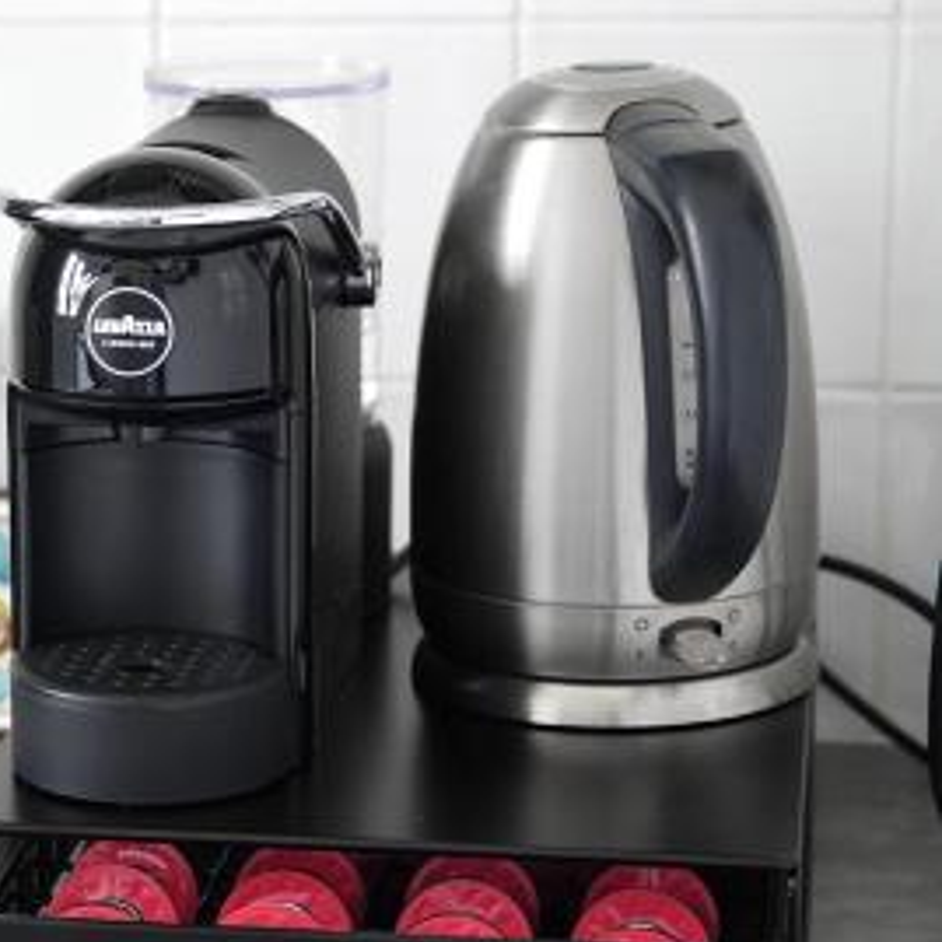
Input: Report the depth value at the stainless steel electric kettle at pixel <618, 414>. Measure in metres. Leave out the unit.
Output: 1.60
Input: How wide is the stainless steel electric kettle at pixel <618, 414>, so I know how far to open the claw (metres)? Leave out the unit.
Output: 0.15
Input: Guess the length of the machine drip tray at pixel <152, 716>. Measure in metres. Leave out the unit.
Output: 0.11
Input: If you measured straight from the kettle lid at pixel <604, 96> to the machine drip tray at pixel <152, 716> with a ruler, what would you get (metres)? Leave out the unit.
Output: 0.30
